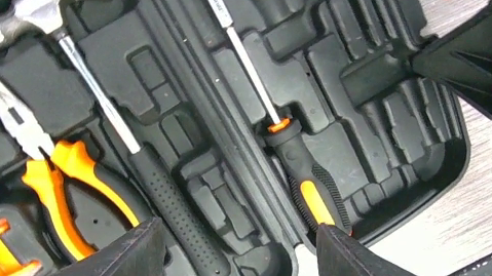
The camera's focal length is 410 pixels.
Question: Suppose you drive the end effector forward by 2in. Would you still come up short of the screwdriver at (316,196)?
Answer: yes

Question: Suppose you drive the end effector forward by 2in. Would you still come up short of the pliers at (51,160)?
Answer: yes

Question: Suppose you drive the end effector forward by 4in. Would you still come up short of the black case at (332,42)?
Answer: yes

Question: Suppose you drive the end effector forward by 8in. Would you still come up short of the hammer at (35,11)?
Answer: no

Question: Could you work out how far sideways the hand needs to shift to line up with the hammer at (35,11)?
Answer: left 4.5in

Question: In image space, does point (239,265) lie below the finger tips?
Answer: yes

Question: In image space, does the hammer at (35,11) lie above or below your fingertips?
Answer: above

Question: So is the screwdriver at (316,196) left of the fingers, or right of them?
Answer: right

